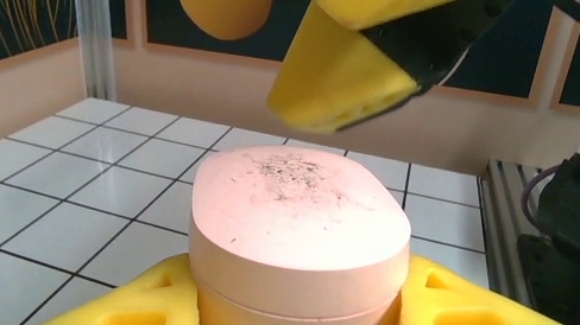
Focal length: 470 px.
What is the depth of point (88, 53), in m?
0.886
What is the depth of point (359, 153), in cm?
75.5
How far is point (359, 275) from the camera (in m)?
0.069
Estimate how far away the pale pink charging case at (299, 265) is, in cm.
7.7
